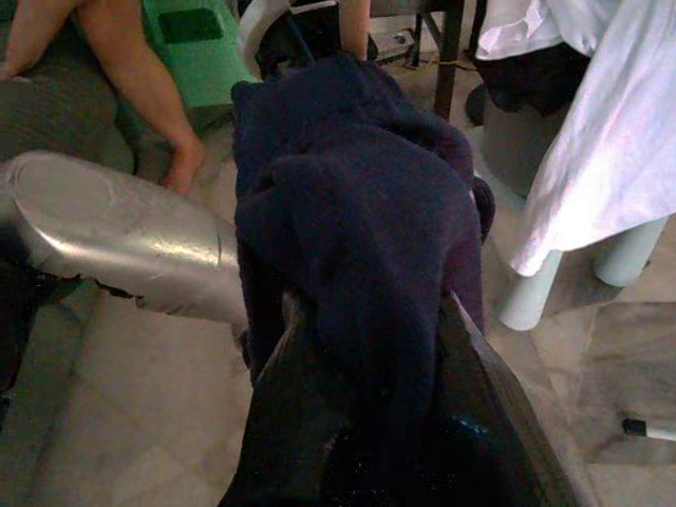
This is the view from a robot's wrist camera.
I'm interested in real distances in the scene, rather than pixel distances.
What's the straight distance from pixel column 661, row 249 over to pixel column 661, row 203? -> 59.2 centimeters
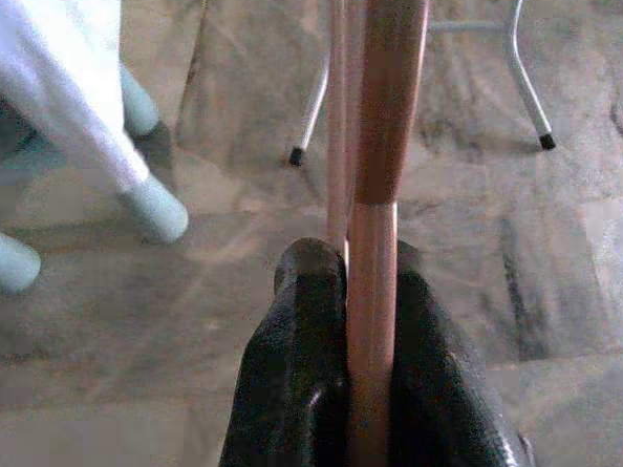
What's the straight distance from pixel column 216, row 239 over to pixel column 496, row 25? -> 65.4 centimeters
